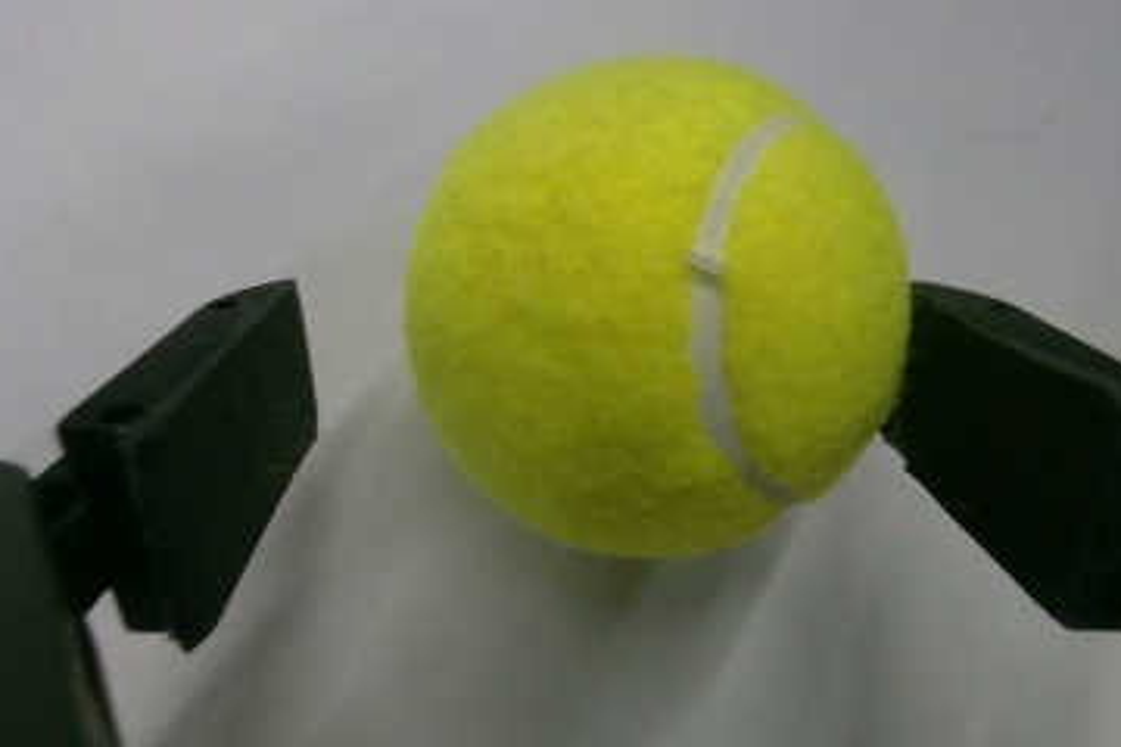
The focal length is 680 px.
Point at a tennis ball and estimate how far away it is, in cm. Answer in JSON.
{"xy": [658, 269], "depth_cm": 6.3}
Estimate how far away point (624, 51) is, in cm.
16.8
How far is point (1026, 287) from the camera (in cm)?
15.4
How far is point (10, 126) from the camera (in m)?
0.133
